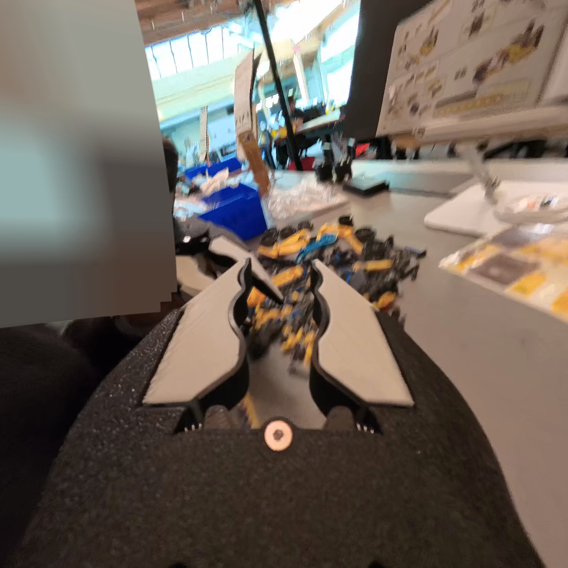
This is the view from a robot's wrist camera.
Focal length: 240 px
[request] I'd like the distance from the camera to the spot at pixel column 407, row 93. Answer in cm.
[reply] 31.6 cm
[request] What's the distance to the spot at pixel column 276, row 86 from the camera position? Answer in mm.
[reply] 1465 mm
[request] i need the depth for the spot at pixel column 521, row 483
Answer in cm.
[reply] 13.7 cm
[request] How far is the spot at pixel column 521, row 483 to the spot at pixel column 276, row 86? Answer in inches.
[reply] 74.3 in
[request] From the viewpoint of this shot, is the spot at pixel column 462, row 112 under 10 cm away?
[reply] No
